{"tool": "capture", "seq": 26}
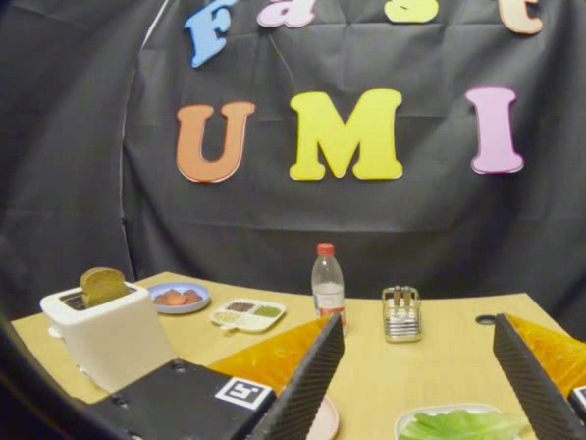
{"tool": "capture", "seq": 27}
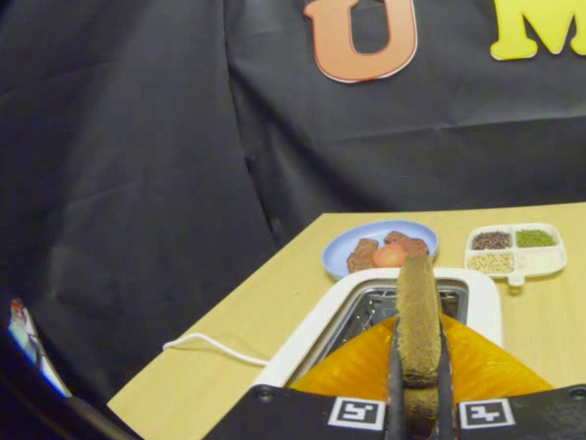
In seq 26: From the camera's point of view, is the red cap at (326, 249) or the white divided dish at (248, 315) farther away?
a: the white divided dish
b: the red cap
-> a
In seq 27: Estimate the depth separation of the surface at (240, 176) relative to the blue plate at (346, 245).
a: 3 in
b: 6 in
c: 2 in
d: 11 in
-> d
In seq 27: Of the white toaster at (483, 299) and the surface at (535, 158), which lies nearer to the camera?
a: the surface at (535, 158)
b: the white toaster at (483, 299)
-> b
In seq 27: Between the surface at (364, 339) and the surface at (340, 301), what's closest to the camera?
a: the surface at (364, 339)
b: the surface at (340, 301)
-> a
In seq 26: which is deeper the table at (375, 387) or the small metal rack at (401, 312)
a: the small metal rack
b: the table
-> a
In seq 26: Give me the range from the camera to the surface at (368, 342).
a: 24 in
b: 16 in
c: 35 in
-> a
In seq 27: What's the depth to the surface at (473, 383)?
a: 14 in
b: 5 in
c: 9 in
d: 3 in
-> d
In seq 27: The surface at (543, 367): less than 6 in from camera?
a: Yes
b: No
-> b
